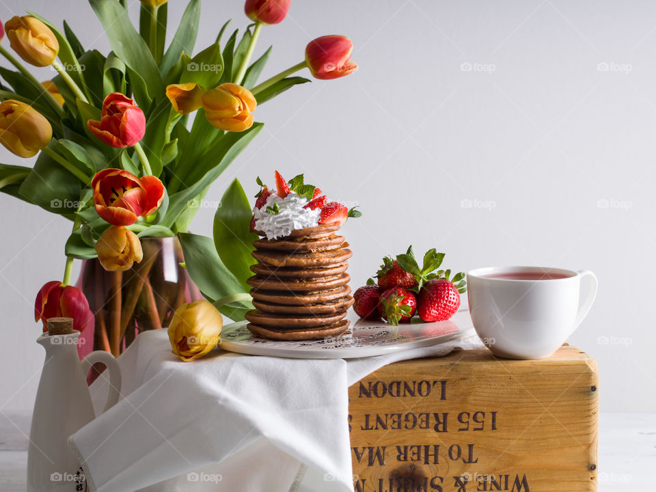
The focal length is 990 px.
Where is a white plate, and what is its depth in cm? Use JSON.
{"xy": [352, 338], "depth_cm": 97.6}
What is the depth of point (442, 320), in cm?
105.5
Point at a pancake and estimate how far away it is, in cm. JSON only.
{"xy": [299, 332], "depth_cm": 95.8}
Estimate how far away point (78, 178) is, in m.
1.062
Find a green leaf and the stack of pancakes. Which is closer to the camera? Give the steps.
Green leaf: at (234, 233), depth ≈ 107.5 cm
Stack of pancakes: at (301, 285), depth ≈ 94.3 cm
Depths: 94.3 < 107.5
Closer to the camera: stack of pancakes
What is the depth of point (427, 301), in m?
1.039
